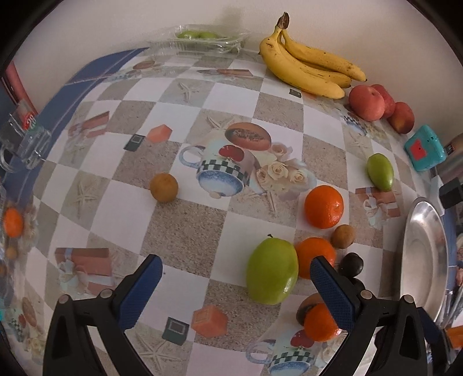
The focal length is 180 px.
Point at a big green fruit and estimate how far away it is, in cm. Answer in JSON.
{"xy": [272, 270], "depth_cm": 11.4}
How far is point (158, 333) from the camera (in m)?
0.116
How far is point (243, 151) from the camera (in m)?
0.186
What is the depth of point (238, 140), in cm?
19.1
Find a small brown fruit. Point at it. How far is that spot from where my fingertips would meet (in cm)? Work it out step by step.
Where the fingertips would meet: pixel (234, 249), depth ~ 13.1 cm
Small brown fruit: pixel (163, 187), depth ~ 14.2 cm
Forward = object depth - fingertip depth = 14.2 - 13.1 = 1.1 cm
Right of the fingertips ~ -6.0 cm
Down from the fingertips ~ -4.9 cm
Total distance = sqrt(forward**2 + right**2 + down**2) = sqrt(1.1**2 + (-6.0)**2 + (-4.9)**2) = 7.8 cm
